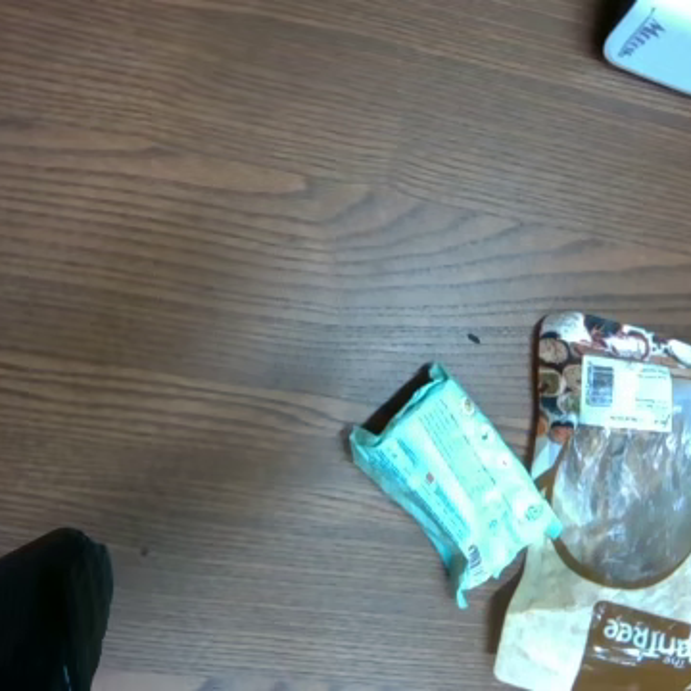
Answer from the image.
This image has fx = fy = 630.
The camera sees the green packet at a depth of 34.0 cm.
The left/right displacement of the green packet relative to the tool tip is 2.3 cm to the right.
